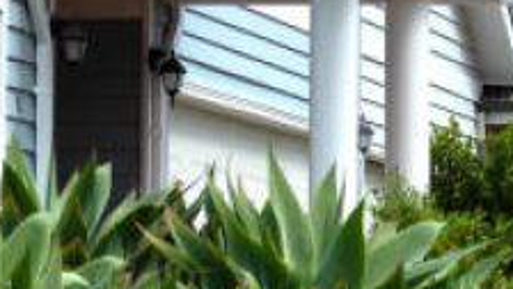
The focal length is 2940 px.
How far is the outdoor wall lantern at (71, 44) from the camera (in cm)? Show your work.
Opposite edges: (73, 22), (73, 66)
True span ≈ 26.1 cm
Apparent span = 66 − 22 = 44 px
Distance from the camera = focal length × true span ÷ apparent span = 2940 × 26.1 ÷ 44 = 1744.0 cm
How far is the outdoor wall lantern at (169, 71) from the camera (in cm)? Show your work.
Opposite edges: (150, 48), (180, 92)
True span ≈ 34.1 cm
Apparent span = √((180 − 150)² + (92 − 48)²) = 53 px
Distance from the camera = focal length × true span ÷ apparent span = 2940 × 34.1 ÷ 53 = 1891.6 cm
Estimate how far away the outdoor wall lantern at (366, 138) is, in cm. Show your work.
Opposite edges: (365, 113), (365, 158)
True span ≈ 34.3 cm
Apparent span = 158 − 113 = 45 px
Distance from the camera = focal length × true span ÷ apparent span = 2940 × 34.3 ÷ 45 = 2240.9 cm
